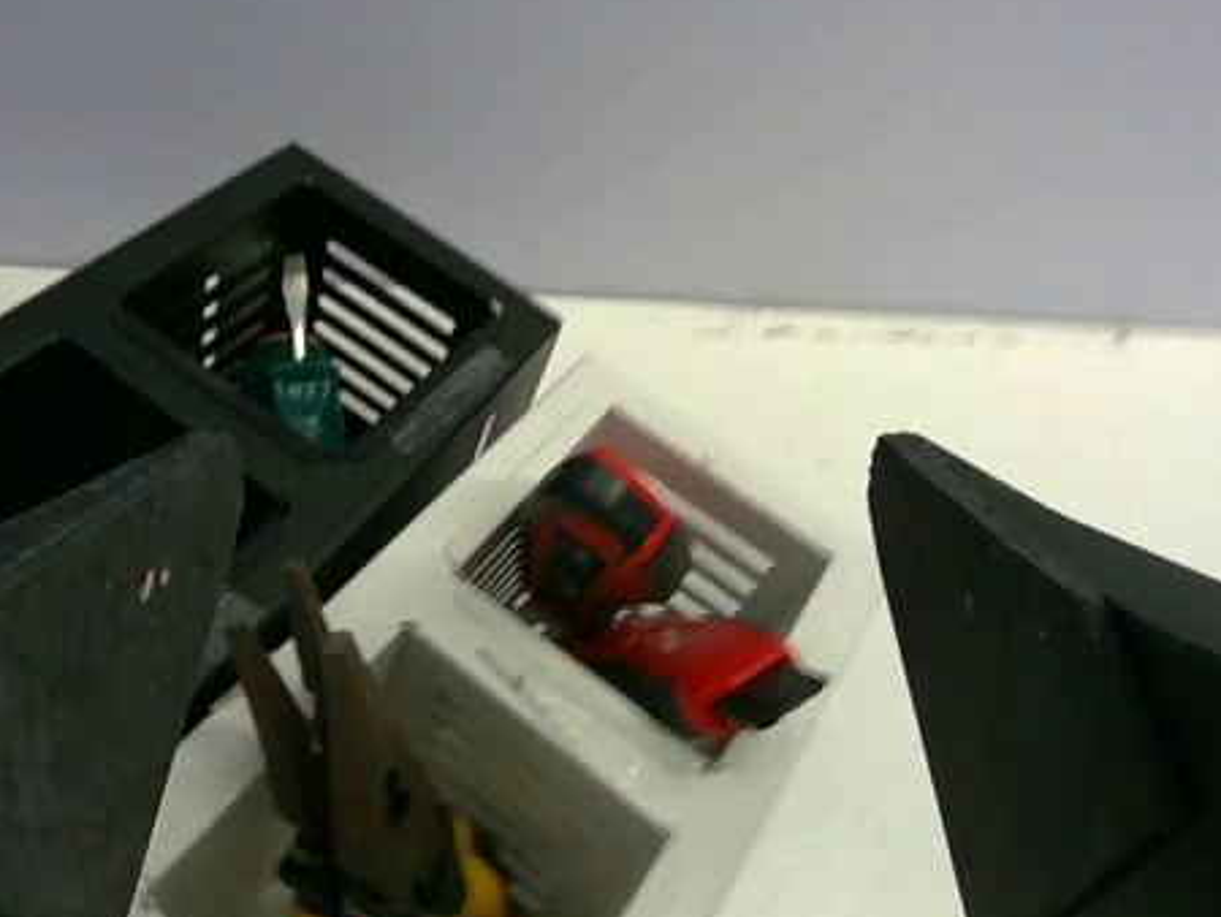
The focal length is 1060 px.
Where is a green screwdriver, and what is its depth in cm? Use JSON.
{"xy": [291, 370], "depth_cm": 32.3}
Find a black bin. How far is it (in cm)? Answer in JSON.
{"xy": [109, 367], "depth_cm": 26.2}
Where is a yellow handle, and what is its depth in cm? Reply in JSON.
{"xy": [484, 899], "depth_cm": 23.7}
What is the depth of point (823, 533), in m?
0.291
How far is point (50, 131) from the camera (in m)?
0.397
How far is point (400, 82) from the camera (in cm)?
41.3
